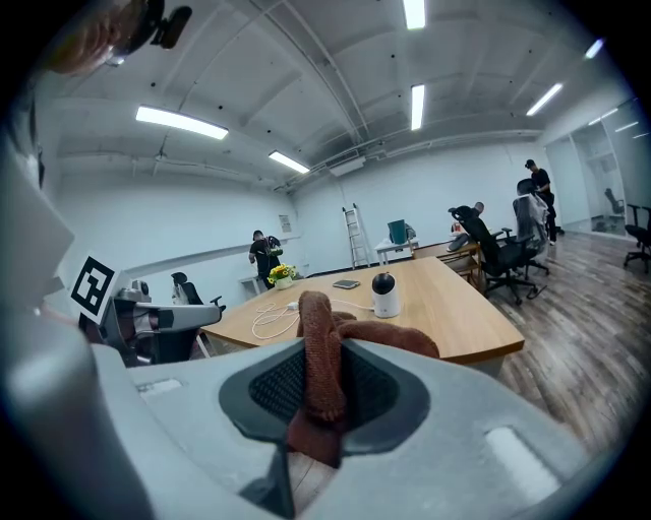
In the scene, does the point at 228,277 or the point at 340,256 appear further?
the point at 340,256

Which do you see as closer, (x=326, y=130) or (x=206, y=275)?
(x=206, y=275)

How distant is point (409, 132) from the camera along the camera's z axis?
2920mm

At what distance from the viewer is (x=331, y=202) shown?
4.53 m

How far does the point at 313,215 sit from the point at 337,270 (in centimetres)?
192.2

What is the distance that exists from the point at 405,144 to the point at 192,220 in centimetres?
497.9

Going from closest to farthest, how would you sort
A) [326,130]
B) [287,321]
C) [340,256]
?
[287,321], [326,130], [340,256]

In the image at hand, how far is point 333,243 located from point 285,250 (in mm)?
1460

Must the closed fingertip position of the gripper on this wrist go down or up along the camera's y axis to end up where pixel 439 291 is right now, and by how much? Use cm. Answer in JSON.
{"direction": "down", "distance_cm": 4.2}

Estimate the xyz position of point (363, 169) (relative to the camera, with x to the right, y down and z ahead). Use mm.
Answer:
(1024, -2638, 3930)

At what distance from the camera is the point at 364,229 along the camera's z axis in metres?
4.22

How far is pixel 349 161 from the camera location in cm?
347.6

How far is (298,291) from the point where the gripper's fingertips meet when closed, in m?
0.82

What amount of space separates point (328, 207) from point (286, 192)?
1.53 meters

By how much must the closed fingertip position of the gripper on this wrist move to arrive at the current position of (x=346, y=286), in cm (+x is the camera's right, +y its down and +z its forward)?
(9.5, 6.8, 60.9)

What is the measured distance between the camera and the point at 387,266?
3.016 ft

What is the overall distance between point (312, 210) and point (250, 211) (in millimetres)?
2009

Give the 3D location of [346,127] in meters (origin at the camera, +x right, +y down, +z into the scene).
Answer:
(0.414, -2.980, 2.755)

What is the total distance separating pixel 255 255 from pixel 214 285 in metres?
1.00

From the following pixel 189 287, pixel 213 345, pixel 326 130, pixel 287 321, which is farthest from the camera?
pixel 326 130

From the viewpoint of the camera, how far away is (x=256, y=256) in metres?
2.71

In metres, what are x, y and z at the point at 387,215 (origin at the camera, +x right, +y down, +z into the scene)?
(1.597, -1.231, 3.890)

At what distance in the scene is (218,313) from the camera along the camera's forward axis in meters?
0.17

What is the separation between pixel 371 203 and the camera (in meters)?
4.02

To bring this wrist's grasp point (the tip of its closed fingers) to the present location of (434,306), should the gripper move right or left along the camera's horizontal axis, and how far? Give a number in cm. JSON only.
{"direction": "right", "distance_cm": 29.2}

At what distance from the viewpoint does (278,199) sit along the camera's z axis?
4376mm

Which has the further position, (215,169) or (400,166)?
(400,166)
